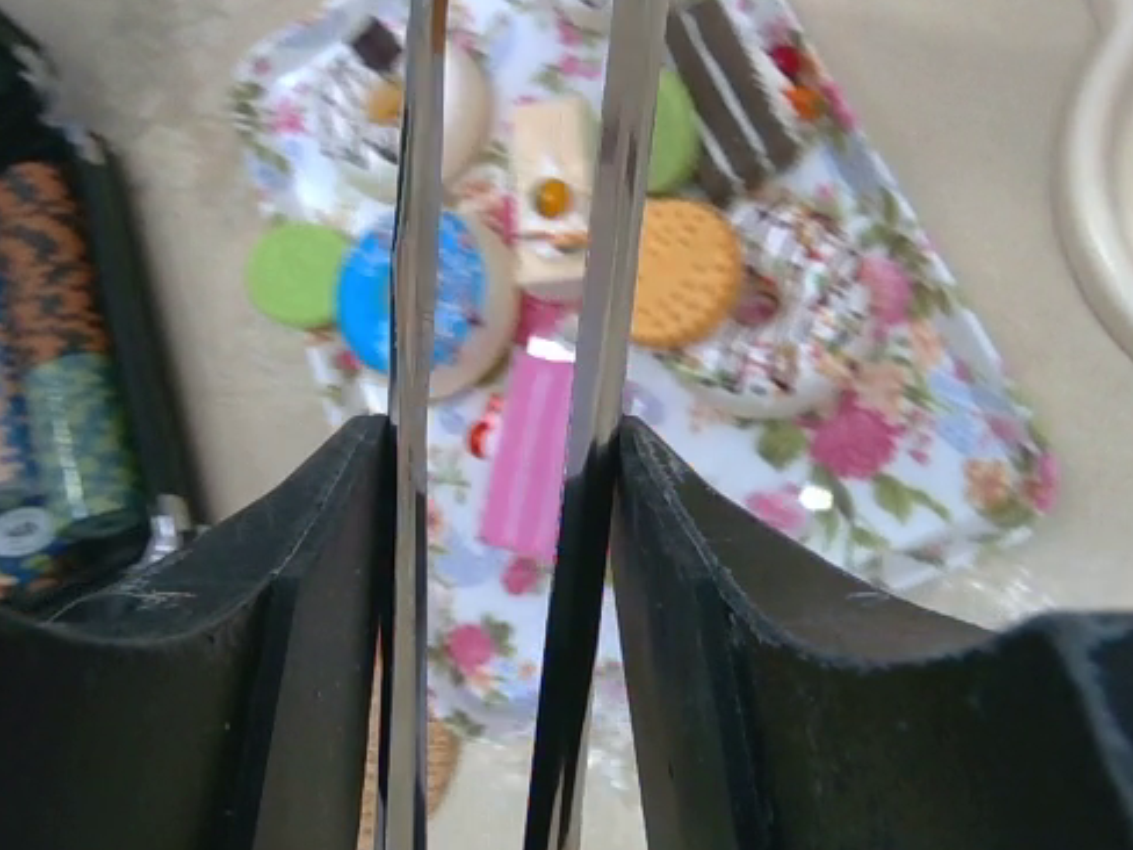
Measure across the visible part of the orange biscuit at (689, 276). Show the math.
Real size ≈ 4.5 cm
Edge pixels: (682, 345), (697, 202)
Size in pixels = √((697 - 682)² + (345 - 202)²) = 144 px
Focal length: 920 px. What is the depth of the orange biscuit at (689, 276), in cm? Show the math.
Depth = focal length · real size / size in pixels = 920 · 4.5 / 144 = 28.8 cm
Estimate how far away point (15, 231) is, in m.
0.381
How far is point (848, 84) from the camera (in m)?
0.319
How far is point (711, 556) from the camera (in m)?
0.087
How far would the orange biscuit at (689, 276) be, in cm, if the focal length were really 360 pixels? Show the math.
Depth = focal length · real size / size in pixels = 360 · 4.5 / 144 = 11.2 cm
